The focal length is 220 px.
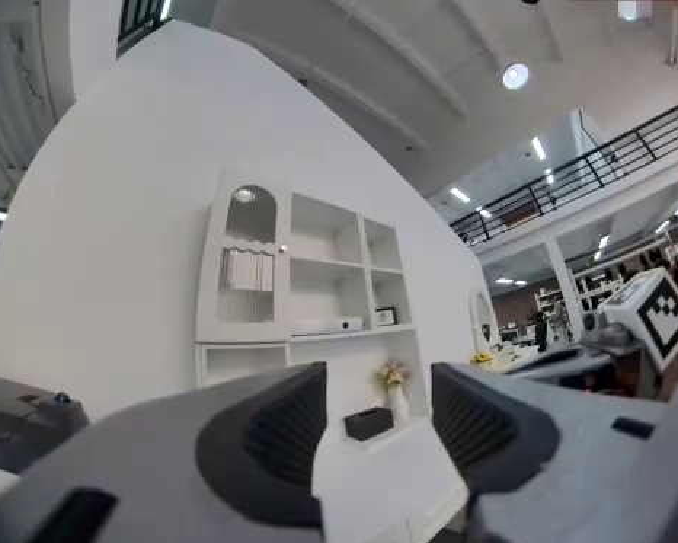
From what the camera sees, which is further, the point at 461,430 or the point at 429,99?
the point at 429,99

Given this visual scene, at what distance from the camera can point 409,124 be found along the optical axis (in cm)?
472.8

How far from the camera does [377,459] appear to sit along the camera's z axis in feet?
2.623

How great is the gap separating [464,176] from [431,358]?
569.6 cm

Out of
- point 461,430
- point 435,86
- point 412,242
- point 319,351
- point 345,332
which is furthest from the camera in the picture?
point 435,86

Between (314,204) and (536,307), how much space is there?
935.0 centimetres

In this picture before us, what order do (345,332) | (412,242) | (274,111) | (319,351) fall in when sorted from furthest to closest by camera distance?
(412,242) > (274,111) > (319,351) > (345,332)

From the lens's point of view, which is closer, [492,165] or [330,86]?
[330,86]

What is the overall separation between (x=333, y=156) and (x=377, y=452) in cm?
188.0

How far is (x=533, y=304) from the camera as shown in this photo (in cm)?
633.4

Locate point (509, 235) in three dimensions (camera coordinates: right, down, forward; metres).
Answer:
(3.524, -0.736, 3.633)

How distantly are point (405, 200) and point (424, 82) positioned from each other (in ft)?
13.191

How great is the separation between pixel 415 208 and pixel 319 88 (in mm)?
3809

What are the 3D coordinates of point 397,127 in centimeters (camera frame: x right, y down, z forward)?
(136.0, -367.2, 474.3)

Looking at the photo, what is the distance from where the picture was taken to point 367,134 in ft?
16.370

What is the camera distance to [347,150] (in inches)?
68.24

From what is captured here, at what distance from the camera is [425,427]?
994 mm

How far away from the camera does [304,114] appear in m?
1.570

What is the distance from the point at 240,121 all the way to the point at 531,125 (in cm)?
610.1

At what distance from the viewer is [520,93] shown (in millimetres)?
3002

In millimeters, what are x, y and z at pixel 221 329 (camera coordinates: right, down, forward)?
(-363, 179, 658)

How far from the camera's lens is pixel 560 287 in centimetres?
275.5

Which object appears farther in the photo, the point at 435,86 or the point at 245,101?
the point at 435,86
